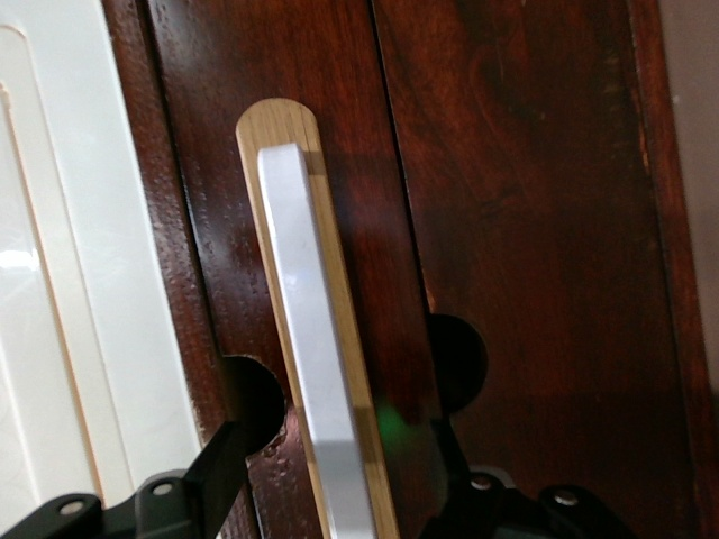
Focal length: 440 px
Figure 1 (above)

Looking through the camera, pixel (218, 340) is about 0.164 meters away.
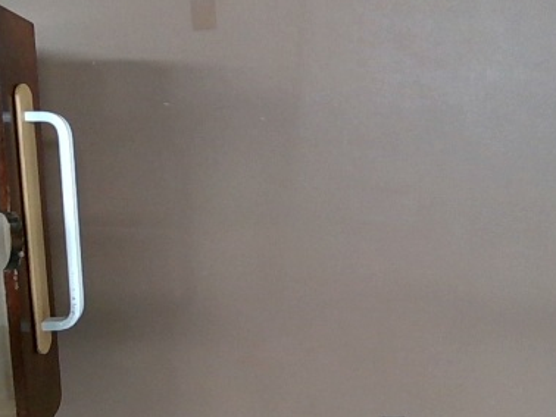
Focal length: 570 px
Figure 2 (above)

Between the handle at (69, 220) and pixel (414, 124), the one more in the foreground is the handle at (69, 220).
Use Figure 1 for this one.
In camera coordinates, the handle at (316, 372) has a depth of 0.134 meters.
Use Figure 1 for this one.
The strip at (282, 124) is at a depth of 0.154 meters.
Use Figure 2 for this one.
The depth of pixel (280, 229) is 0.583 meters.
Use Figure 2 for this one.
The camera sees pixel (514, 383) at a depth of 0.623 meters.
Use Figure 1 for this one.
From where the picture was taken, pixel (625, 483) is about 0.177 meters away.
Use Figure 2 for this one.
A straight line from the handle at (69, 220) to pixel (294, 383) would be 0.312 meters long.
